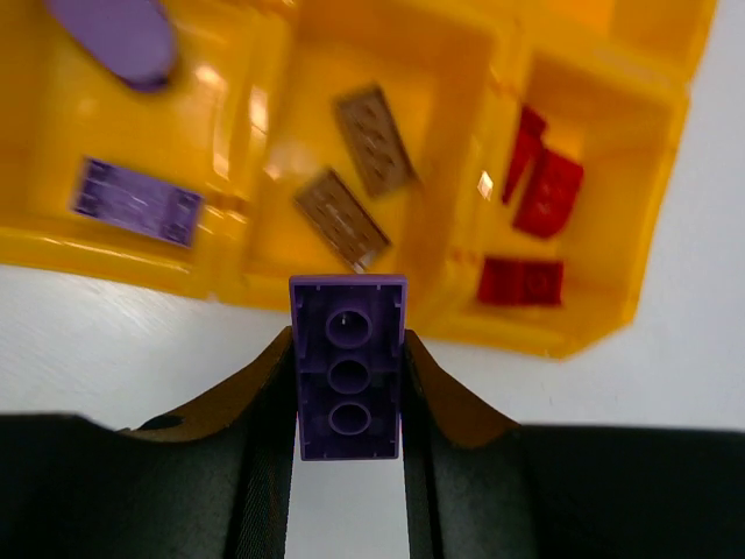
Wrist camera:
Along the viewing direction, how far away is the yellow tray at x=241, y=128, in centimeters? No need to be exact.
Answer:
22 centimeters.
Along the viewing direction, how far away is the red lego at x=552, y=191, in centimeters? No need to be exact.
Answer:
31 centimeters.
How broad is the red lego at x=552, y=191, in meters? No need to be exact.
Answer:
0.03 meters.
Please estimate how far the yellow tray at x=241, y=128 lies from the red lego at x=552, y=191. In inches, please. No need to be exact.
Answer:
8 inches.
